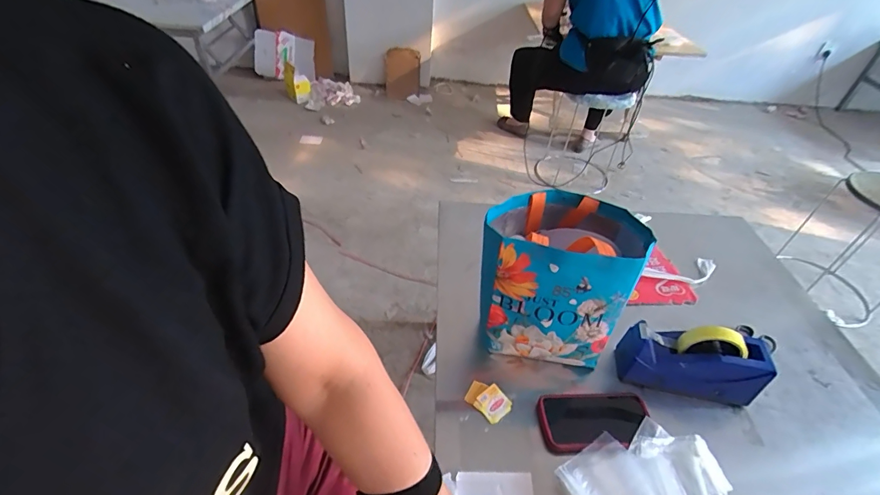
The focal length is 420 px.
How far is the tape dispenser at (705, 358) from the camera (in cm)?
67.7
